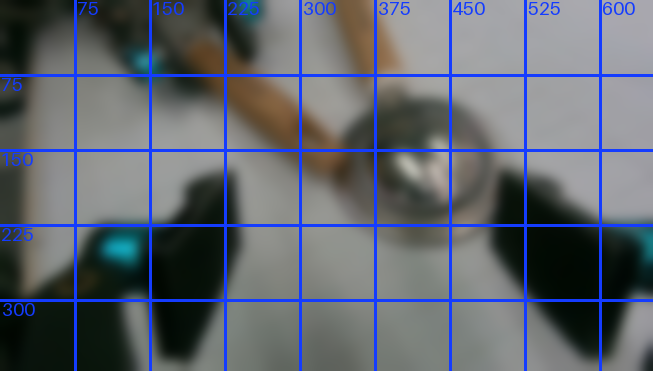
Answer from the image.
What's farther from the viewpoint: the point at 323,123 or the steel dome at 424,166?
The point at 323,123.
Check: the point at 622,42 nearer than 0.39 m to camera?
Yep.
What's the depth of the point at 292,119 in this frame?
0.163 m.
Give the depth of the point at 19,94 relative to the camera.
1.281 m.
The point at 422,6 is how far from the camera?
0.236 m.
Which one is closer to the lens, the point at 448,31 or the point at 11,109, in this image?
The point at 448,31.
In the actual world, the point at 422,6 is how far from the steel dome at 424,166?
0.135 m.
